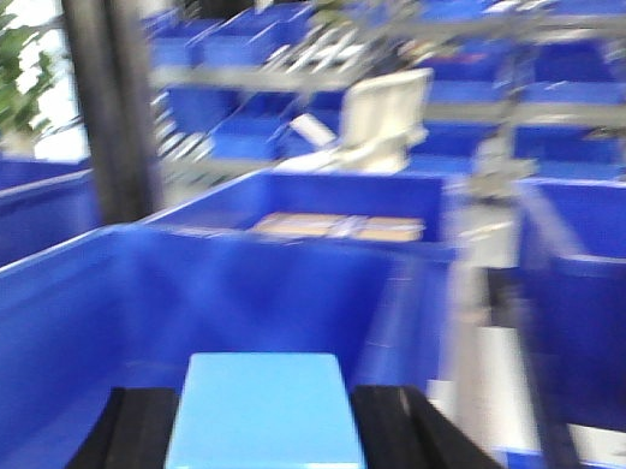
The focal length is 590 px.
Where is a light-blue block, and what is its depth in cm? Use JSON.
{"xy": [264, 465], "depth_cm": 9.2}
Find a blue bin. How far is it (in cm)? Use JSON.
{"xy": [588, 277], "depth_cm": 53.5}
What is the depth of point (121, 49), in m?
0.845
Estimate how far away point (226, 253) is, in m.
0.600
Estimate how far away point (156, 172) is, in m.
0.931
